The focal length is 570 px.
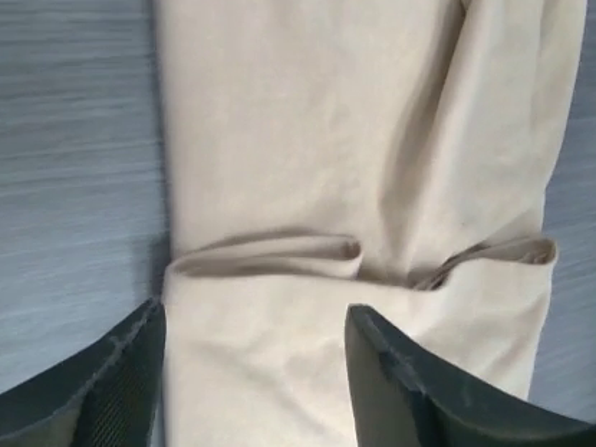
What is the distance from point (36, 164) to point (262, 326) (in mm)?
127

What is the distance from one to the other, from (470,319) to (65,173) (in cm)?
24.6

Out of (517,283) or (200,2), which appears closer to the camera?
(200,2)

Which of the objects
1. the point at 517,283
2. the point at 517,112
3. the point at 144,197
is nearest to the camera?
the point at 144,197

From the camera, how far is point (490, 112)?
0.311 metres

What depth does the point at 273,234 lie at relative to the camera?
0.267 metres

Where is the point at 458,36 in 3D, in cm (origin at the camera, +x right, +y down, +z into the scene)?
(8.0, -9.4, 28.8)

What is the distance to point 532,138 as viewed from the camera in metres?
0.333

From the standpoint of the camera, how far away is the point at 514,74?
12.35 inches

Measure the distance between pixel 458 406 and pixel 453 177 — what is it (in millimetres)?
247

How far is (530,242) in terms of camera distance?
35.5cm

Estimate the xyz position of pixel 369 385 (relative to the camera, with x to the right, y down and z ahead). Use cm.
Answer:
(1.3, 3.0, 10.5)

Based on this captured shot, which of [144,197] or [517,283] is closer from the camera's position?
[144,197]

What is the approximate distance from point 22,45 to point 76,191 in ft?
0.186

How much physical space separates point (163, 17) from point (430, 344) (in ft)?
0.739

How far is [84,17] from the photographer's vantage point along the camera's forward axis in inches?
8.07

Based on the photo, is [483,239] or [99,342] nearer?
[99,342]

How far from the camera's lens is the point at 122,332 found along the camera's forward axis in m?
0.111

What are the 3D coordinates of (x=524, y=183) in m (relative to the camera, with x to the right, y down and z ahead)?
(0.134, -0.024, 0.340)

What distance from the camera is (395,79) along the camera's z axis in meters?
0.275

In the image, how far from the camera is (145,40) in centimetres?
21.7

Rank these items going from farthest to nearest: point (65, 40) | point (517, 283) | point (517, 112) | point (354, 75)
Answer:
point (517, 283), point (517, 112), point (354, 75), point (65, 40)

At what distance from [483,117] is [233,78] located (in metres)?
0.146
